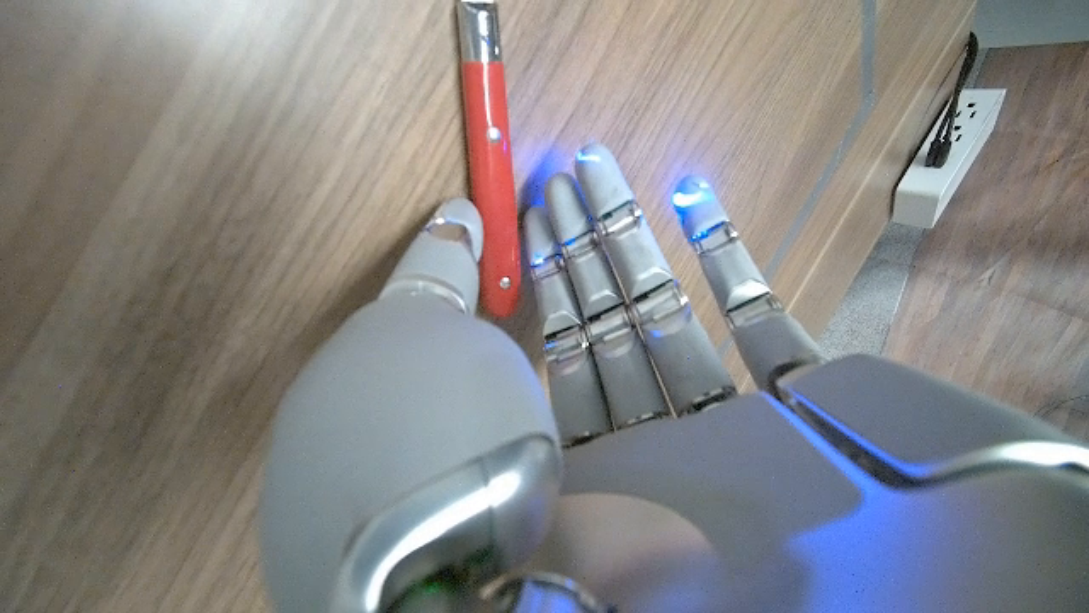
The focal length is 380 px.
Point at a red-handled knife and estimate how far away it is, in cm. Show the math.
Location: (489, 162)
Endpoints: (466, 159), (510, 156)
Span in pixels = sqrt((510 - 466)^2 + (159 - 156)^2) = 44 px
Physical span: about 1.4 cm
Distance from the camera = focal length * physical span / span in pixels = 380 * 1.4 / 44 = 12.1 cm
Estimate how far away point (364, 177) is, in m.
0.112
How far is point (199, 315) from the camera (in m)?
0.101
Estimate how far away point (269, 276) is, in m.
0.107
